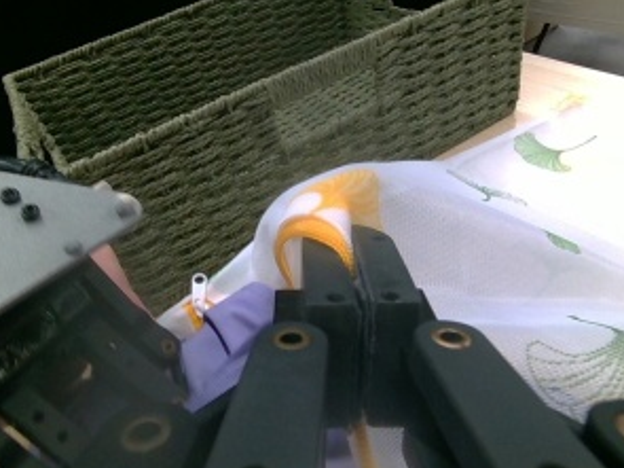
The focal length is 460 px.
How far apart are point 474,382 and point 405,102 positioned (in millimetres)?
311

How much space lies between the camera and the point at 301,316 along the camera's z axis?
0.083 m

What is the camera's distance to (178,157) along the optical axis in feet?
0.906

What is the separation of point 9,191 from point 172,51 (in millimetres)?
414

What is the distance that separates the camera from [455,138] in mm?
393

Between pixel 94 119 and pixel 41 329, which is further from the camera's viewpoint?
pixel 94 119

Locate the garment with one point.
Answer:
(240,325)

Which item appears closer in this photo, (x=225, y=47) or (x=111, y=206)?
(x=111, y=206)

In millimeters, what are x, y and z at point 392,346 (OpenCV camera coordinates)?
(14, 19, 80)

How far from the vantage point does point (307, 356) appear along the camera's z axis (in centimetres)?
6.7

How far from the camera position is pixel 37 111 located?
44.4cm

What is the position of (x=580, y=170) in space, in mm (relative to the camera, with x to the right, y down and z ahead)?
(199, -47, 343)

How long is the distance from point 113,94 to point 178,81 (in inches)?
2.77

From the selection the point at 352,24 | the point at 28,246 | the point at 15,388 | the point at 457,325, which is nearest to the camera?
the point at 457,325

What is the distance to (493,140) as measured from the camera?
1.285ft

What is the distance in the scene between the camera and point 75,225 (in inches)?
4.78

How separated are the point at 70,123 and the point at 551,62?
492 mm

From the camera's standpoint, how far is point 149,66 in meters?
0.479
